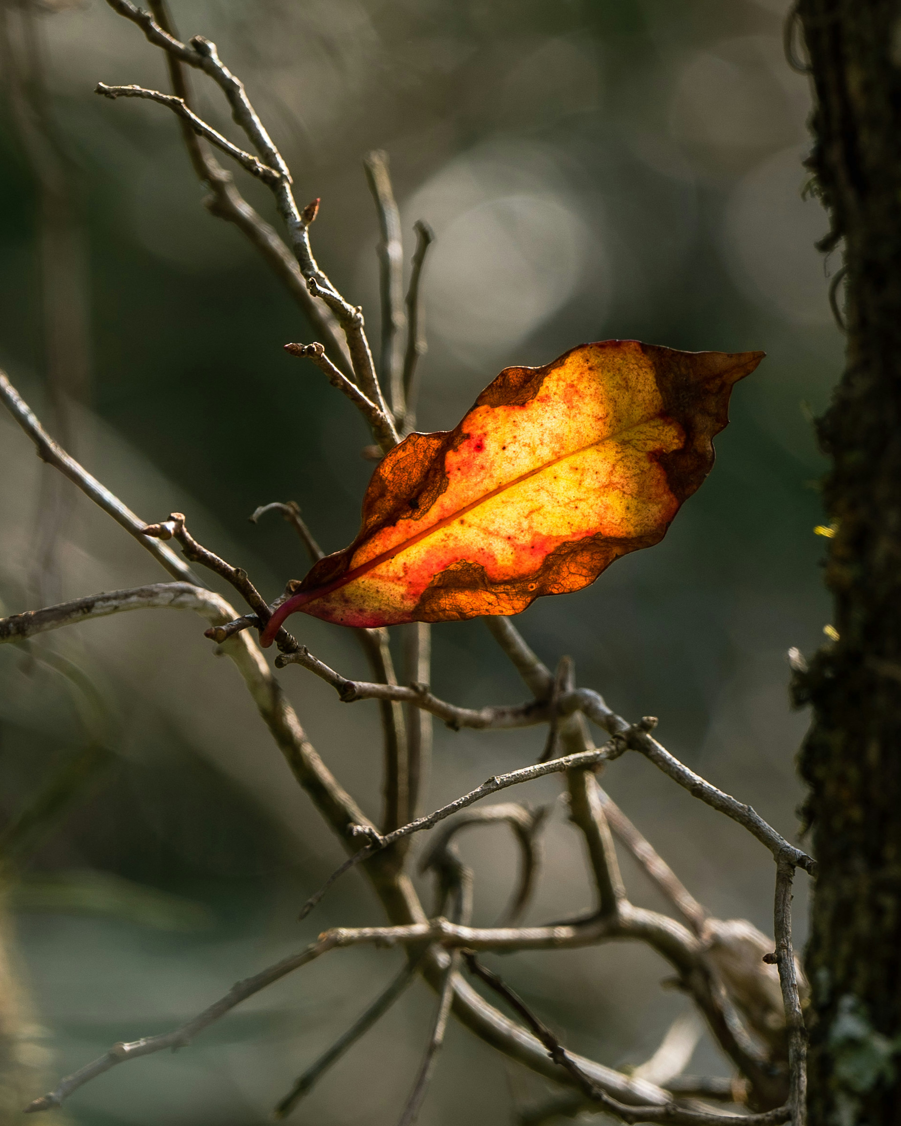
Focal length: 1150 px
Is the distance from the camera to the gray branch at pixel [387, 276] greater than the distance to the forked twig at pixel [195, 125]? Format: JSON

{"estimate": true}

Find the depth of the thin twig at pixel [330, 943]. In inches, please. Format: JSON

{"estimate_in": 6.5}

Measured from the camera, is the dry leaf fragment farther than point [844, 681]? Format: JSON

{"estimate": true}

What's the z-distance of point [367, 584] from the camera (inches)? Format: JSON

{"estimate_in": 6.2}

